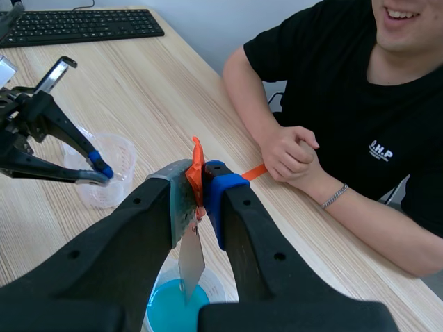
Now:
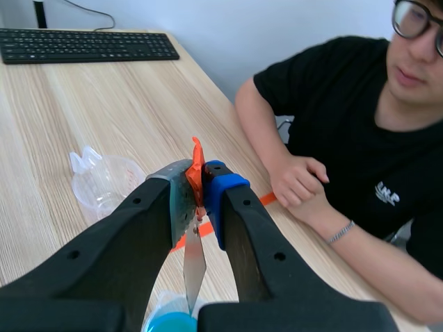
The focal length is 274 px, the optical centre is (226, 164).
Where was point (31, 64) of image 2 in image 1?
[11, 48]
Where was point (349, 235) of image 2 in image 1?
[343, 198]
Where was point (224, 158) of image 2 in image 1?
[217, 132]
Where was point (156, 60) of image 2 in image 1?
[140, 37]
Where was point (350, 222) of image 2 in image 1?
[343, 186]
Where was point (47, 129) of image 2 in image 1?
hidden
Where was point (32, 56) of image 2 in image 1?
[10, 39]
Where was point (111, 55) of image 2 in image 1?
[93, 34]
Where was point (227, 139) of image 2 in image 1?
[218, 113]
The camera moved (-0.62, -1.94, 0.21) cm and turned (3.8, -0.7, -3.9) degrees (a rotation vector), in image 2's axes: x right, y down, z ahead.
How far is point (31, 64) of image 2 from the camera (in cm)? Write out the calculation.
In image 1: (11, 48)
Lens distortion: small
Without the rotation = (11, 48) rotated by (-3.8, 0.7, 3.9) degrees = (29, 56)
Shift in y = 56 − 64 = -8 px, too small to triangulate
Depth ≈ 59.3 cm
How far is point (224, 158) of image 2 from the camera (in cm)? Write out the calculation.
In image 1: (217, 132)
Lens distortion: small
Without the rotation = (217, 132) rotated by (-3.8, 0.7, 3.9) degrees = (222, 150)
Shift in y = 150 − 158 = -8 px, too small to triangulate
Depth ≈ 59.5 cm
